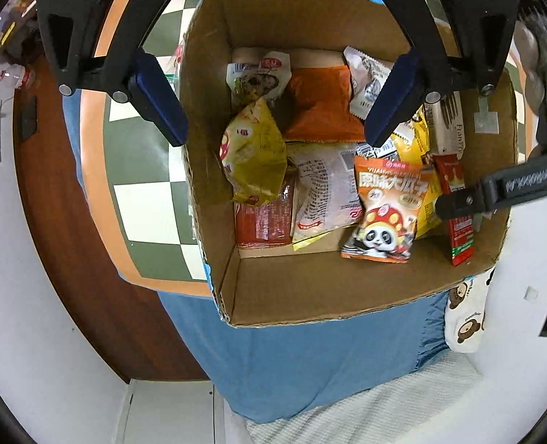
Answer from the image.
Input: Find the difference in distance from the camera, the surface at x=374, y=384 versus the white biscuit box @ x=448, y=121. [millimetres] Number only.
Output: 764
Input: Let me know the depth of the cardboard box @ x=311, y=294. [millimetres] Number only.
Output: 189
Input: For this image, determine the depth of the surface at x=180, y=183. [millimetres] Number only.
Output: 222
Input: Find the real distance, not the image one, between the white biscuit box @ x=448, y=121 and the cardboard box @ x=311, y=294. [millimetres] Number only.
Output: 252
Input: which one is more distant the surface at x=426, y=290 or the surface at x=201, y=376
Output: surface at x=201, y=376
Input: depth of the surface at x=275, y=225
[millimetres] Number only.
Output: 230
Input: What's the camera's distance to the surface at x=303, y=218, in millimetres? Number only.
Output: 213
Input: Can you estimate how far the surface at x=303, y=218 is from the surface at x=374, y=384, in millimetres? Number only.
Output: 1328
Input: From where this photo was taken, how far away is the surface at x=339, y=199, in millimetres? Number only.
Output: 198
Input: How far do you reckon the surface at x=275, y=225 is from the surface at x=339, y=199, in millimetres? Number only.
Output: 70
